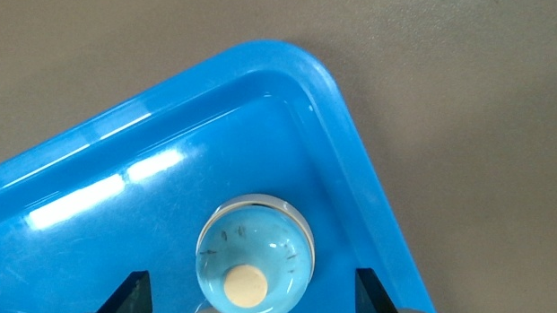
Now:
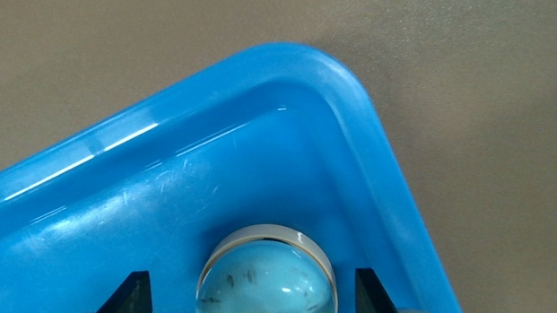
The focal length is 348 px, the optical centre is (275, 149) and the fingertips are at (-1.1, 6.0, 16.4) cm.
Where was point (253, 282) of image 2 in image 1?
[243, 236]
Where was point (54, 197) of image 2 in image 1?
[50, 183]
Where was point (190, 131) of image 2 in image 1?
[184, 117]
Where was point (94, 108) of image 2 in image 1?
[107, 96]
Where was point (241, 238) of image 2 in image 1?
[234, 204]
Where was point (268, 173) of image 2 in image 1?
[256, 152]
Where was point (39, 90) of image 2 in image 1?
[59, 80]
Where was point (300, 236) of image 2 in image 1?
[285, 204]
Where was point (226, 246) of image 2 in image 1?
[221, 211]
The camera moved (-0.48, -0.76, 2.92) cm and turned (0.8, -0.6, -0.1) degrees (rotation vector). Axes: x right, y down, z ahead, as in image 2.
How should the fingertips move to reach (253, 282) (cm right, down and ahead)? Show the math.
In image 1: (243, 236)
Lens distortion: small
Corrected for the turn = (243, 236) rotated by (-0.8, 0.6, 0.1) degrees = (246, 241)
Disparity in y = 241 - 282 = -41 px
Pixels from centre = 241 - 149 = 92 px
Depth = (focal length * move down - pixels from centre * move ahead) / disparity = (348 * (-0.76) - 92 * 2.92) / (-41) = (-264.48 - 268.64) / (-41) = -533.12 / (-41) = 13.0 cm
Right of the camera = (x - centre x) * depth / focal length = (253 - 275) * 13.0 / 348 = -0.8 cm
Down from the camera = (y - centre y) * depth / focal length = (282 - 149) * 13.0 / 348 = 5.0 cm
From the fingertips = (right, down, depth) - fingertips = (-0.8, 5.0, 13.0) - (-1.1, 6.0, 16.4) = (0.3, -1.0, -3.4) cm
If I closed now, would that point be between the fingertips? maybe
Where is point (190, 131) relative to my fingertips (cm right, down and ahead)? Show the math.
In image 1: (184, 117)
Lens distortion: small
Corrected for the turn = (184, 117) rotated by (-0.8, 0.6, 0.1) degrees = (188, 122)
Disparity in y = 122 - 131 = -9 px, too small to triangulate
Estimated depth ≈ 14.4 cm
Right of the camera = (x - centre x) * depth / focal length = (190 - 275) * 14.4 / 348 = -3.5 cm
Down from the camera = (y - centre y) * depth / focal length = (131 - 149) * 14.4 / 348 = -0.7 cm
From the fingertips = (right, down, depth) - fingertips = (-3.5, -0.7, 14.4) - (-1.1, 6.0, 16.4) = (-2.4, -6.7, -2.0) cm
If I closed now, would that point be between the fingertips? no
